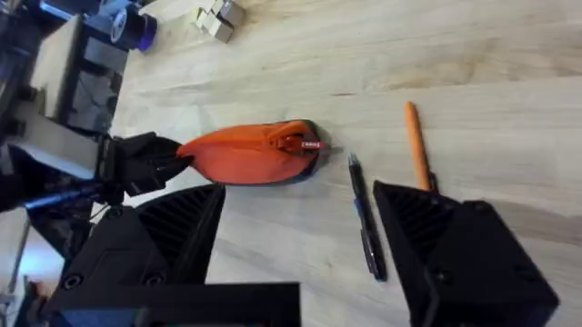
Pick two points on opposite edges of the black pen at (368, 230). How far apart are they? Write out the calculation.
Actual size: about 14.6 cm
Edge pixels: (351, 153), (380, 281)
Size in the image = sqrt((380 - 351)^2 + (281 - 153)^2) = 131 px
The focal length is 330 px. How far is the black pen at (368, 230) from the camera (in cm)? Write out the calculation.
Distance = focal length * actual size / size in the image = 330 * 14.6 / 131 = 36.8 cm
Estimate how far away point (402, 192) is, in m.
0.162
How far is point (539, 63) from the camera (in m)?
0.290
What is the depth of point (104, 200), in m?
0.463
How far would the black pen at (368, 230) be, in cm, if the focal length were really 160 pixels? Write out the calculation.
Distance = focal length * actual size / size in the image = 160 * 14.6 / 131 = 17.8 cm
